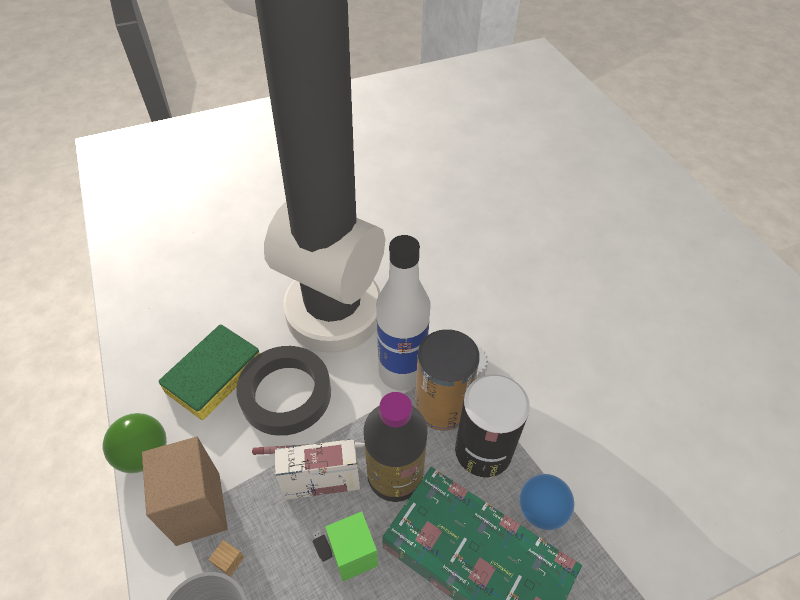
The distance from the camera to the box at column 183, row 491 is 565 mm.
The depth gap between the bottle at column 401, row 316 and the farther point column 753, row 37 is 2051 mm.
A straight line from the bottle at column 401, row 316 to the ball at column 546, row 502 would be 240 mm long.
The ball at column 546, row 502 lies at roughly 605 mm from the camera.
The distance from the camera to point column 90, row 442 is 1461 mm.
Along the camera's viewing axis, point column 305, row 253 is 673 mm out.
